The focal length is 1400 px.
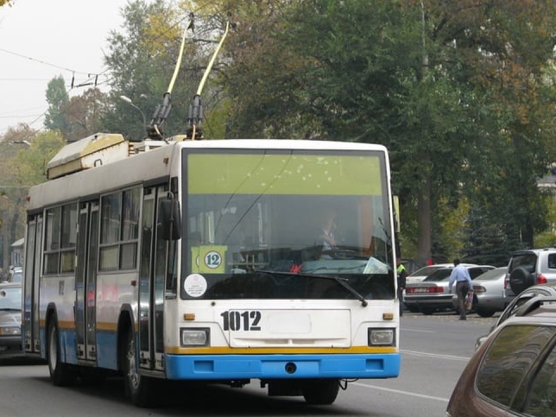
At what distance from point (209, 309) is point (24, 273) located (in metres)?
8.33

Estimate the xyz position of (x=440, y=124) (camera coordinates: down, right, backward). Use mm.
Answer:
(-2726, 5296, -45661)

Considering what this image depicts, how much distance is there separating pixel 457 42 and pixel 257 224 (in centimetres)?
3738

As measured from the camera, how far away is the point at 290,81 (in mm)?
50817

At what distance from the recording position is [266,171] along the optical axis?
1430 cm

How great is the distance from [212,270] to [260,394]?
4.16 m

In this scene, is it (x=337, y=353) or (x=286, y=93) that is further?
(x=286, y=93)

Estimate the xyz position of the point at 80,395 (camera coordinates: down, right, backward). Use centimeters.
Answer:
(236, -248, -1759)

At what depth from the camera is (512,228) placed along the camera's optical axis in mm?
59384

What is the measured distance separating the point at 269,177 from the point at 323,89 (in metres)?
34.4

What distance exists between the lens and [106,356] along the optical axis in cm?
1628

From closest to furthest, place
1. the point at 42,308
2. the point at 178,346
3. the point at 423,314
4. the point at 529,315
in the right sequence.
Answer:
the point at 529,315, the point at 178,346, the point at 42,308, the point at 423,314

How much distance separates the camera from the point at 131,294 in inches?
602

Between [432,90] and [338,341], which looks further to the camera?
[432,90]

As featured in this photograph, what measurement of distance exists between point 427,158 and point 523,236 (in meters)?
13.7

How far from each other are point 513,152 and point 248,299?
37.0 meters

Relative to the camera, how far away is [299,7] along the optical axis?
1954 inches

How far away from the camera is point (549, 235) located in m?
63.3

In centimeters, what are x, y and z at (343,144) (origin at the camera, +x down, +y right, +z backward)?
(-66, 67, -1448)

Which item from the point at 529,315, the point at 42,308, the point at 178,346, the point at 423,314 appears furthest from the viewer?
the point at 423,314

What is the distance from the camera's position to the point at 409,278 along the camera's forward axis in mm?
45656

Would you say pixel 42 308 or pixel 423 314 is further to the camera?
pixel 423 314

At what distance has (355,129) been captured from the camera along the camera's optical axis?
1935 inches
